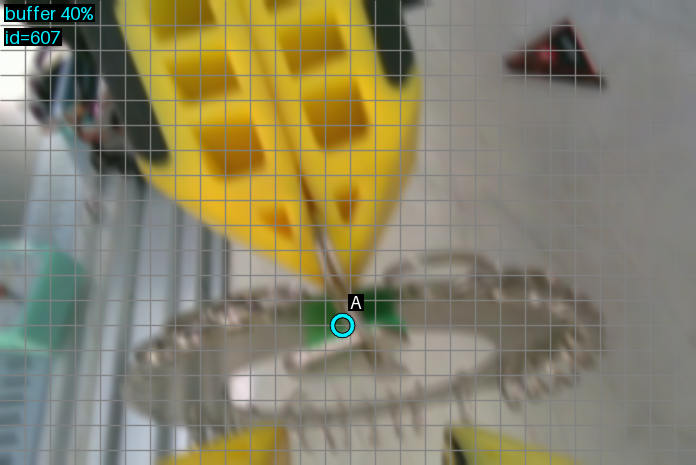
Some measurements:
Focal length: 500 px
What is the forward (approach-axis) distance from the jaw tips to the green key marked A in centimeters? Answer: 1.3 cm
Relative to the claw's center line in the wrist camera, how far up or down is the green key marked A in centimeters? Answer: up by 1.9 cm
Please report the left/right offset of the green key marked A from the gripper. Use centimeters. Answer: left by 0.5 cm
